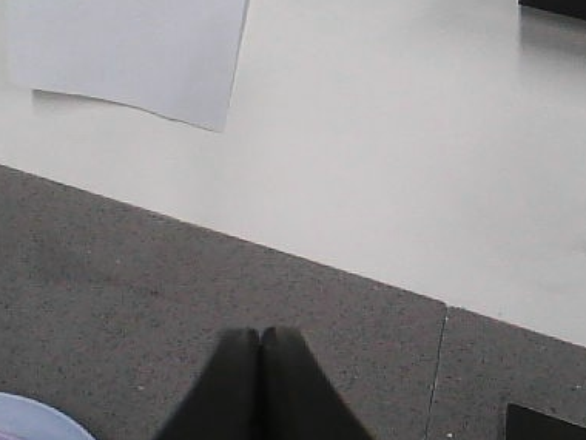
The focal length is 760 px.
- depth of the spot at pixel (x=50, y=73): 0.703 metres
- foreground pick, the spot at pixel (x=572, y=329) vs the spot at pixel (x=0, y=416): the spot at pixel (x=0, y=416)
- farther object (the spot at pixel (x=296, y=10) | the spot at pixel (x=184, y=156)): the spot at pixel (x=184, y=156)
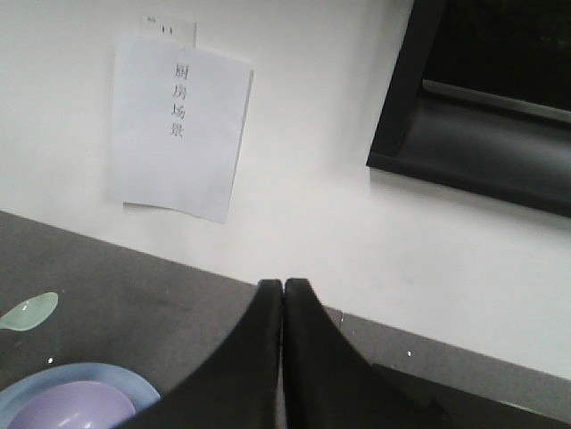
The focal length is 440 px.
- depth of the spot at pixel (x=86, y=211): 0.852 metres
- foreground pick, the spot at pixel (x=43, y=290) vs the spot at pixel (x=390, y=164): the spot at pixel (x=390, y=164)
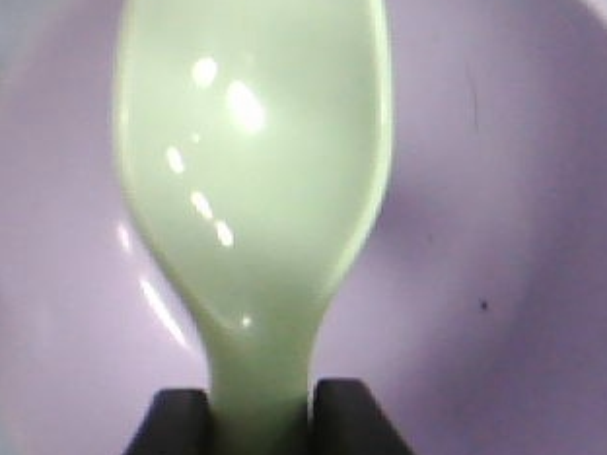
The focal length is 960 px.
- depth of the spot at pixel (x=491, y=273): 0.219 metres
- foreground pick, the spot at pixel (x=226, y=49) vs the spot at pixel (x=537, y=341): the spot at pixel (x=226, y=49)
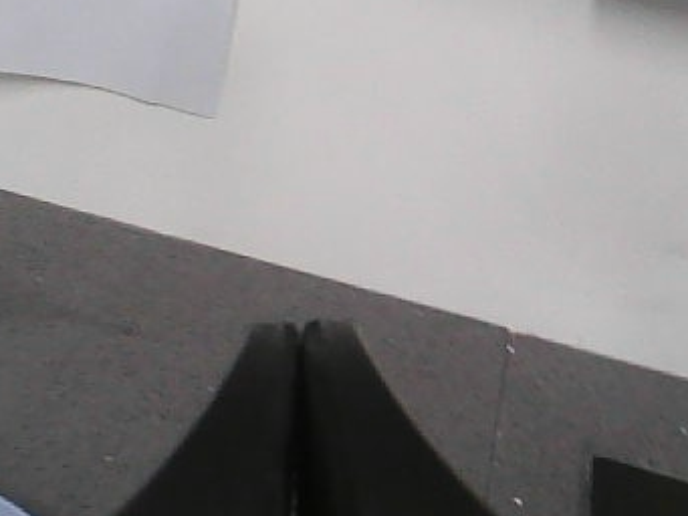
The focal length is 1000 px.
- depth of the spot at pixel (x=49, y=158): 0.758 metres
